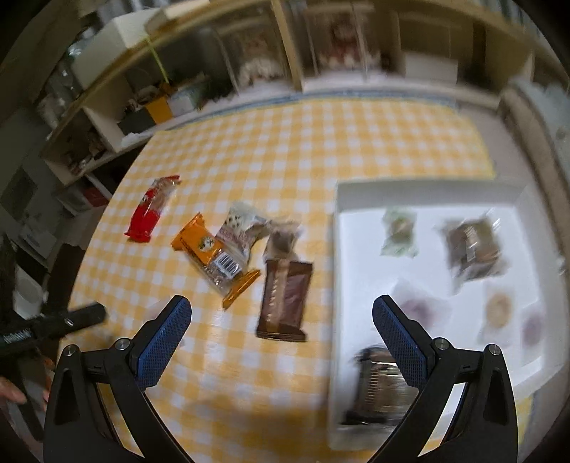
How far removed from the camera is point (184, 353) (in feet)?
0.691

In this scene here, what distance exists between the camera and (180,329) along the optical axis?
0.292ft

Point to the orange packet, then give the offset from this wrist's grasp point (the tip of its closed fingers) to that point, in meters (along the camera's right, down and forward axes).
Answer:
(200, 239), offset (-0.097, -0.029, 0.126)

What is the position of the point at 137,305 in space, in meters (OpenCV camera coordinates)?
(-0.202, 0.102, 0.254)

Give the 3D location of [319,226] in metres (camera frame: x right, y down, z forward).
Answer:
(0.047, -0.008, 0.254)

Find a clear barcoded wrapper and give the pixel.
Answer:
(223, 266)

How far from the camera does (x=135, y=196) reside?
1.222 feet

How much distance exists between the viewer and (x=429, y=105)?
0.292 m

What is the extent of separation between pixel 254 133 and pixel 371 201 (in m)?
0.247

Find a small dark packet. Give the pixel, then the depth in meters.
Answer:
[281, 239], 0.239 meters

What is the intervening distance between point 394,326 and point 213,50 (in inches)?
32.14

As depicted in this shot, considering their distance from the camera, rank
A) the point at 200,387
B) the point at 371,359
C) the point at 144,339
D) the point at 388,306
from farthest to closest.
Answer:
the point at 200,387
the point at 371,359
the point at 388,306
the point at 144,339

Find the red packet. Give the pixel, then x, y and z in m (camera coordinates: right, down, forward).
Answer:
(151, 208), at (-0.209, -0.040, 0.316)

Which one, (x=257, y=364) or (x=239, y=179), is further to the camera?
(x=239, y=179)

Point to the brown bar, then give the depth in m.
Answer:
[285, 299], 0.215 m

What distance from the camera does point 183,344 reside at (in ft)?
0.708

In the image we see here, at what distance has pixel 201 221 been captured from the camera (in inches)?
11.40

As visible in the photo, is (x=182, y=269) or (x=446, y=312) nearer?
(x=446, y=312)

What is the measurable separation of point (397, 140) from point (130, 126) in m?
0.794

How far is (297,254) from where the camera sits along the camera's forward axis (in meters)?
0.243

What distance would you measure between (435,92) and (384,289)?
0.477 m

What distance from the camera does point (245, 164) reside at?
33.4 centimetres
